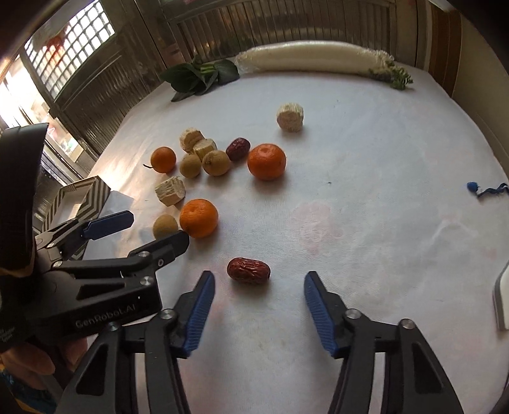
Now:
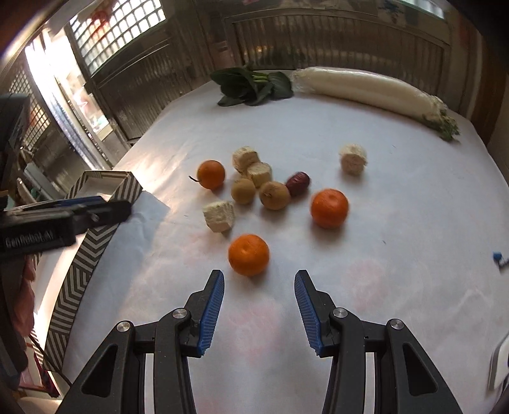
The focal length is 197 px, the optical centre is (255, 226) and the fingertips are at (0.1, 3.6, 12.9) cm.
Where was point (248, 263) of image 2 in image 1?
[196, 224]
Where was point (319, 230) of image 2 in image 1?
[260, 184]
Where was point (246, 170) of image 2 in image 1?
[192, 148]
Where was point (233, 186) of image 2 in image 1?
[180, 164]
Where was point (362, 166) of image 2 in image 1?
[299, 121]
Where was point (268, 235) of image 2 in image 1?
[215, 198]
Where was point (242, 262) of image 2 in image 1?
[190, 223]
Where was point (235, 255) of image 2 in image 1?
[183, 218]
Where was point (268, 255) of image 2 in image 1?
[216, 215]
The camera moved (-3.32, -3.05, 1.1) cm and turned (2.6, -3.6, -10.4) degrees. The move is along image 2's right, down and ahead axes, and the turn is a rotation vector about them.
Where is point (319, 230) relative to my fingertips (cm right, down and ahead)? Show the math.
Match in image 1: (260, 184)
Lens distortion: small
Corrected for the turn = (260, 184) rotated by (-2.6, 3.6, 10.4) degrees = (279, 196)
Shift in x = 279 − 319 = -40 px
Pixels from centre = 279 − 255 = 24 px
Depth = (focal length × move right − pixels from centre × move ahead) ÷ shift = (197 × (-3.32) − 24 × 1.1) ÷ (-40) = (-654.04 − 26.4) ÷ (-40) = -680.44 ÷ (-40) = 17.0 cm
Right of the camera ≈ 5.7 cm
Down from the camera ≈ 0.4 cm
From the fingertips = (right, down, depth) − fingertips = (5.7, 0.4, 17.0) − (0.1, 3.6, 12.9) = (5.6, -3.2, 4.1) cm
Between the fingers? no
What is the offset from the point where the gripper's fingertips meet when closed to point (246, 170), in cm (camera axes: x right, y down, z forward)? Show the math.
Match in image 1: (192, 148)
Lens distortion: too large to triangulate
Depth ≈ 20.7 cm
Right of the camera = (x − centre x) × depth ÷ focal length = (246 − 255) × 20.7 ÷ 197 = -0.9 cm
Down from the camera = (y − centre y) × depth ÷ focal length = (170 − 226) × 20.7 ÷ 197 = -5.9 cm
From the fingertips = (right, down, depth) − fingertips = (-0.9, -5.9, 20.7) − (0.1, 3.6, 12.9) = (-1.0, -9.5, 7.8) cm
Between the fingers? no
